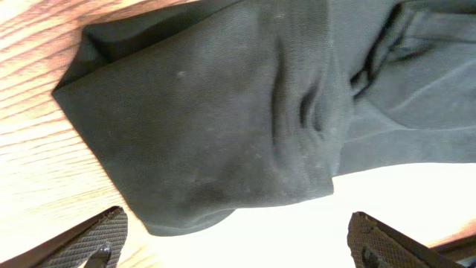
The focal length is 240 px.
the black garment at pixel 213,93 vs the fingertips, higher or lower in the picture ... higher
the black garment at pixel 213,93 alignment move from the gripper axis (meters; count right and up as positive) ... [-0.017, 0.024]
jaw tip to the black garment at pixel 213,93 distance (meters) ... 0.096
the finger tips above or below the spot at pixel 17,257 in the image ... above
